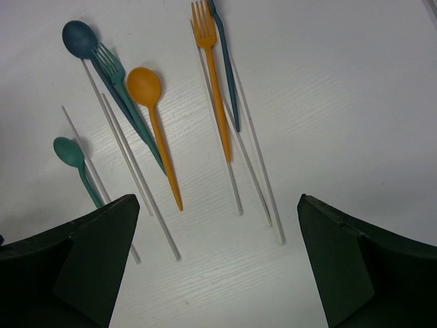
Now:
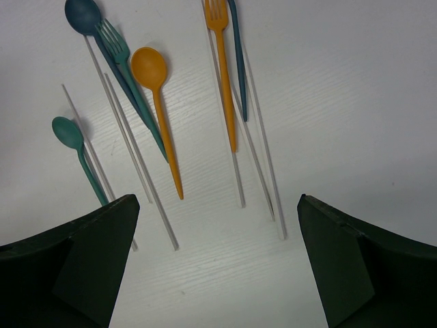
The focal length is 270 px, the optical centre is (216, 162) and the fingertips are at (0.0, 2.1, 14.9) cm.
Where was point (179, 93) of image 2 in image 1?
[174, 108]
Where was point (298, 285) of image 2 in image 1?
[299, 289]
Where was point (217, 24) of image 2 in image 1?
[206, 42]
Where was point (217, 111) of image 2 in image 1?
[211, 124]
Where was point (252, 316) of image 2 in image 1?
[257, 323]
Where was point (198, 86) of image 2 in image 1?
[191, 101]
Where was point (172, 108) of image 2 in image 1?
[167, 123]
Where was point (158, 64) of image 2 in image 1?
[152, 82]
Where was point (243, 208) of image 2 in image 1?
[241, 215]
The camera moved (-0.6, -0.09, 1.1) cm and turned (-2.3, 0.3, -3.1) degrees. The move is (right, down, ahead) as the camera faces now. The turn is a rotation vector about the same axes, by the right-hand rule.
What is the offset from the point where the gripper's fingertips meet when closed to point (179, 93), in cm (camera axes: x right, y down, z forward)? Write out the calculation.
Match in image 1: (174, 108)
Lens distortion: small
With the camera's turn undone = (174, 108) rotated by (2.3, -0.3, 3.1) degrees = (175, 94)
Disparity in x = 175 - 179 = -4 px, too small to triangulate
Depth by eye ≈ 30.7 cm
Right of the camera = (x - centre x) · depth / focal length = (179 - 216) · 30.7 / 270 = -4.2 cm
Down from the camera = (y - centre y) · depth / focal length = (93 - 162) · 30.7 / 270 = -7.8 cm
From the fingertips = (right, down, depth) - fingertips = (-4.2, -7.8, 30.7) - (0.0, 2.1, 14.9) = (-4.2, -9.9, 15.8) cm
Between the fingers? no
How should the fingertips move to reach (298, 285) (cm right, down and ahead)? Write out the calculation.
Match in image 1: (299, 289)
Lens distortion: small
With the camera's turn undone = (299, 289) rotated by (2.3, -0.3, 3.1) degrees = (289, 280)
Disparity in x = 289 - 298 = -9 px, too small to triangulate
Depth by eye ≈ 30.3 cm
Right of the camera = (x - centre x) · depth / focal length = (298 - 216) · 30.3 / 270 = 9.2 cm
Down from the camera = (y - centre y) · depth / focal length = (285 - 162) · 30.3 / 270 = 13.8 cm
From the fingertips = (right, down, depth) - fingertips = (9.2, 13.8, 30.3) - (0.0, 2.1, 14.9) = (9.2, 11.7, 15.4) cm
Between the fingers? no
